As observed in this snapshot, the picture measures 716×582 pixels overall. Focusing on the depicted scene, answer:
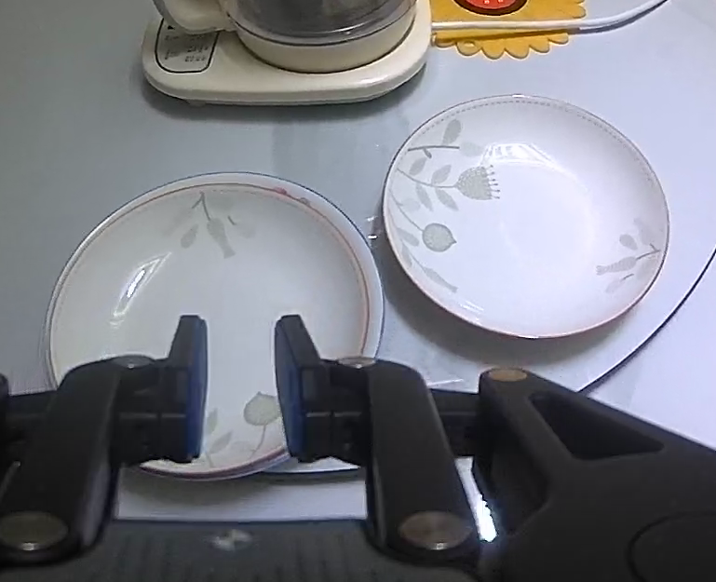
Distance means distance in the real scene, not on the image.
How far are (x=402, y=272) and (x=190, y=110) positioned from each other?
0.221 metres

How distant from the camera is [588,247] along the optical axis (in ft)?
1.435

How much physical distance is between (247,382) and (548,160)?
0.251 meters

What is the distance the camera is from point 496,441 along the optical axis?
91 millimetres

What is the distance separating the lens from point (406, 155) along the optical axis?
0.440 m

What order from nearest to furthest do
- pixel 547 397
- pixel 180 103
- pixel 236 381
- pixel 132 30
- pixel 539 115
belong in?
pixel 547 397
pixel 236 381
pixel 539 115
pixel 180 103
pixel 132 30

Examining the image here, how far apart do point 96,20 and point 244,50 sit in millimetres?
207

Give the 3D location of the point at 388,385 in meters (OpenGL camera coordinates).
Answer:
(0.005, -0.014, -0.100)

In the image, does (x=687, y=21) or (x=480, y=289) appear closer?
(x=480, y=289)

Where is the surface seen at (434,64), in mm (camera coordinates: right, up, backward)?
(64, 177, -531)

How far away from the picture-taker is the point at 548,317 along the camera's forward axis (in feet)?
1.349

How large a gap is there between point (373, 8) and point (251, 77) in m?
0.104

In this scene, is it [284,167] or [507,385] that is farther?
[284,167]

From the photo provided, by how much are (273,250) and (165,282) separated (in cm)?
7.0

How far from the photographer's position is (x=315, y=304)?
15.77 inches

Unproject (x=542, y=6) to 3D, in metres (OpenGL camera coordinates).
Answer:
(0.170, 0.240, -0.558)

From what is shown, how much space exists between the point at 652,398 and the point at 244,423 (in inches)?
9.79

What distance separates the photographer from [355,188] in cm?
47.2

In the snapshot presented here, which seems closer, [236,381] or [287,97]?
[236,381]

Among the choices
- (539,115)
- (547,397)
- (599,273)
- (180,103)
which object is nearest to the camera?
(547,397)

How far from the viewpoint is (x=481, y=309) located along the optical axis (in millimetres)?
414

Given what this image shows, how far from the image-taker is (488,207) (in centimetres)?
45.3

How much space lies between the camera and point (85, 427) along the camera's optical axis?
7.9 centimetres
